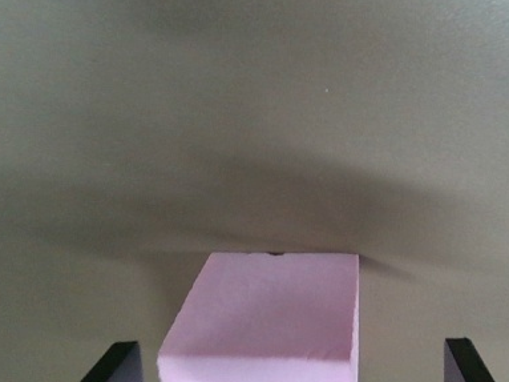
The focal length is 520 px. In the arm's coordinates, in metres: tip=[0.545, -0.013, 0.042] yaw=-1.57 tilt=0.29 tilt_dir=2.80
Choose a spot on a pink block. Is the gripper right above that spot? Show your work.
Pink block: at (262, 364)
Going straight down, the gripper lands at: (295, 346)
Gap right in the image ~ -0.008 m
Gap up in the image ~ 0.003 m
Image right, in the arm's axes = (cos(yaw), sin(yaw)) = (cos(-1.57), sin(-1.57)) = (0.001, -1.000)
Image up, in the arm's axes = (-sin(yaw), cos(yaw)) = (1.000, 0.001)
Move = gap right * image right + gap up * image up = -0.008 * (0.001, -1.000) + 0.003 * (1.000, 0.001) = (0.003, 0.008) m
Target = tip + move = (0.545, -0.013) + (0.003, 0.008) = (0.548, -0.005) m
Distance to move = sqrt(0.003**2 + 0.008**2) = 0.009 m
Lined up (within 0.02 m)? 0.009 < 0.02, so yes
